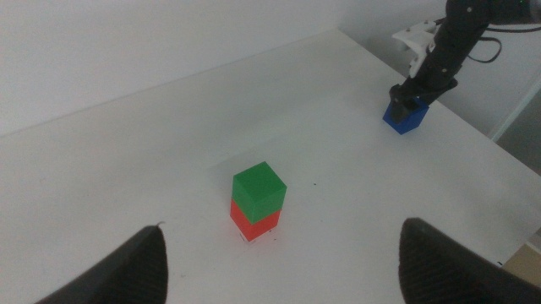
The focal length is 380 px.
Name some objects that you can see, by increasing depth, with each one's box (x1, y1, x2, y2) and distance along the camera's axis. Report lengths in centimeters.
- green cube: [232, 162, 287, 224], 46.8 cm
- red cube: [230, 198, 281, 242], 51.1 cm

